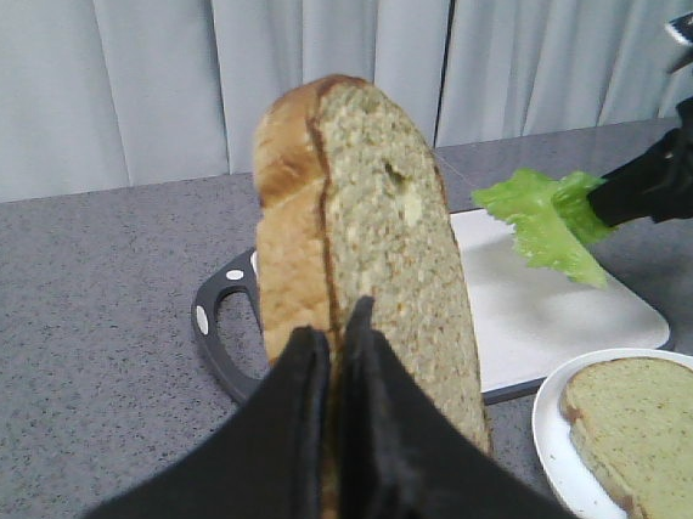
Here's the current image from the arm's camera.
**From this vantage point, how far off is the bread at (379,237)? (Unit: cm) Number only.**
15.3

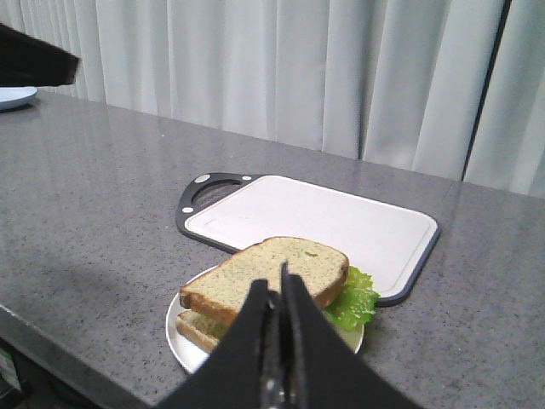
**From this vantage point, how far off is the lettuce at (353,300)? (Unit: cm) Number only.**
38.2

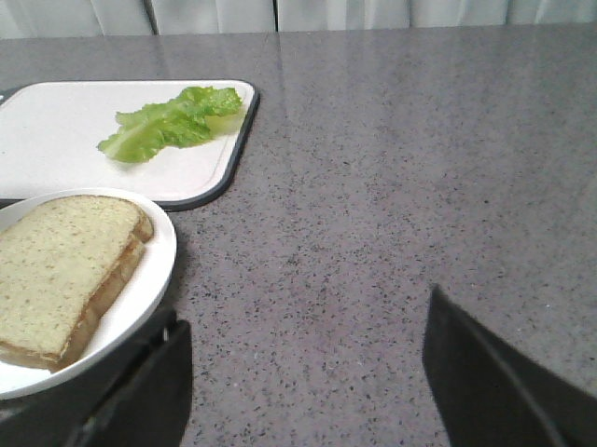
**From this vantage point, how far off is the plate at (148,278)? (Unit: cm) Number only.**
32.2

